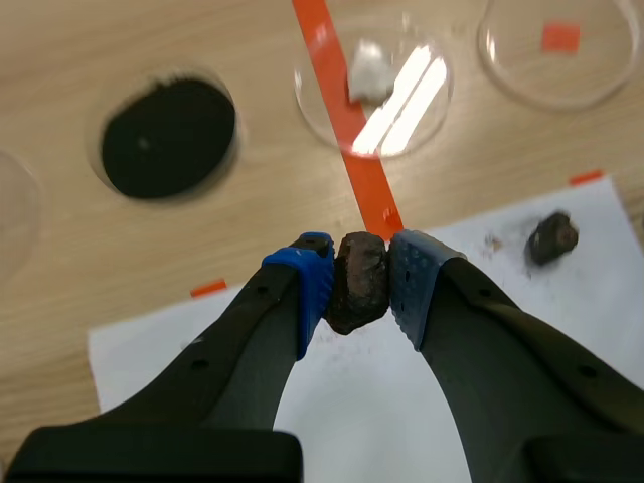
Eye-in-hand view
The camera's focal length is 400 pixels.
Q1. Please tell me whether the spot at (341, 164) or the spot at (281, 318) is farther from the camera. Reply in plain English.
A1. The spot at (341, 164) is the more distant one.

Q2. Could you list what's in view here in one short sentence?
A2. I can see a gripper holding a brown lump, another dark lump, white paper, orange tape, and several round clear dishes, one with black contents and one with a whitish piece, on a wooden surface.

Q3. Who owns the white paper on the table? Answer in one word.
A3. Unknown

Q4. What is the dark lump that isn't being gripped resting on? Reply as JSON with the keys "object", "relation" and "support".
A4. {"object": "dark lump", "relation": "on", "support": "white paper"}

